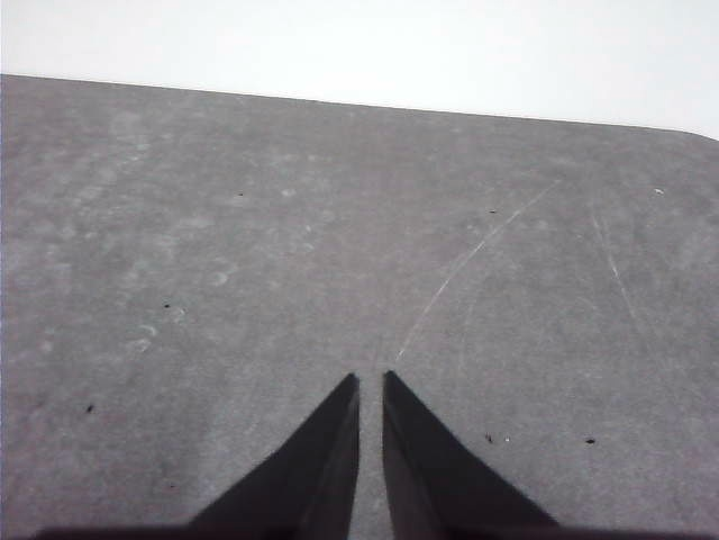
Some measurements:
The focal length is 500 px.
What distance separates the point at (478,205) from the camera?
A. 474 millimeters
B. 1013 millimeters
A.
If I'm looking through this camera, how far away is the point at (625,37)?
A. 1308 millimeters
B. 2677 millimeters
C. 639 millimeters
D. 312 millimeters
C.
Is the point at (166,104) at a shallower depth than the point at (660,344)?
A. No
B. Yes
A.
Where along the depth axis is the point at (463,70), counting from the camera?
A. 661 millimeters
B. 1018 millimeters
A.
